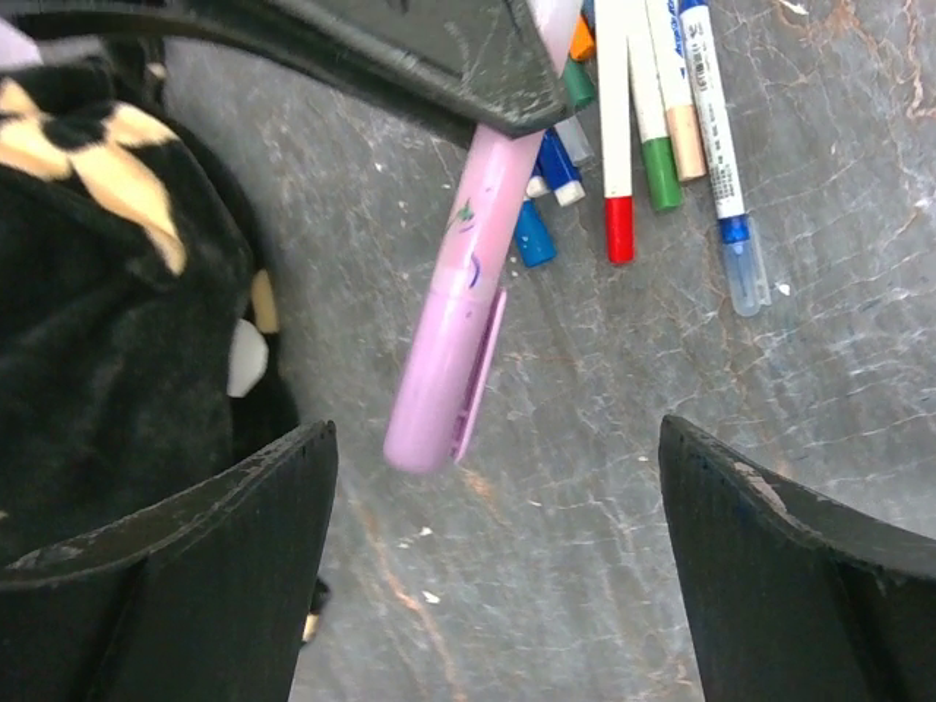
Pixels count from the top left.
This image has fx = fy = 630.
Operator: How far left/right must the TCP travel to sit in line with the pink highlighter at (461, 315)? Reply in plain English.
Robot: Relative to the jaws, the side-to-side position of the pink highlighter at (461, 315) is 0.7 cm left.
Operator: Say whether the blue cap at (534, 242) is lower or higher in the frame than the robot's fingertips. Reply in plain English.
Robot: In the frame, the blue cap at (534, 242) appears higher than the robot's fingertips.
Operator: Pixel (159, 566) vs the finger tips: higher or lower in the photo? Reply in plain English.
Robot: In the photo, pixel (159, 566) appears lower than the finger tips.
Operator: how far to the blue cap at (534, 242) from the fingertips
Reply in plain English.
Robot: The blue cap at (534, 242) sits 17.7 cm from the gripper's fingertips.
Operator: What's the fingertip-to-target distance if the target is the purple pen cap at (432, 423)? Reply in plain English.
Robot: Measured at the fingertips, my distance to the purple pen cap at (432, 423) is 2.1 cm.
